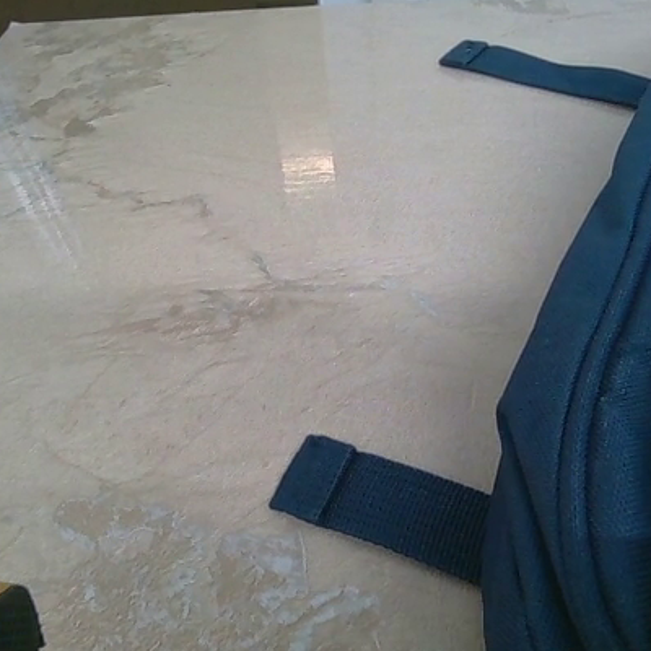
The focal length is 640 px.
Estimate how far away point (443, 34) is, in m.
0.35
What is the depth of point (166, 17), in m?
0.40
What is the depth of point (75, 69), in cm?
36.1
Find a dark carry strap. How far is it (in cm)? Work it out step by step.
Location: (384, 503)
Edge pixels: (374, 543), (403, 465)
Span in the image = √((403 - 374)² + (543 - 465)²) = 83 px
Actual span ≈ 2.4 cm
Depth = focal length · actual span / span in the image = 640 · 2.4 / 83 = 18.5 cm
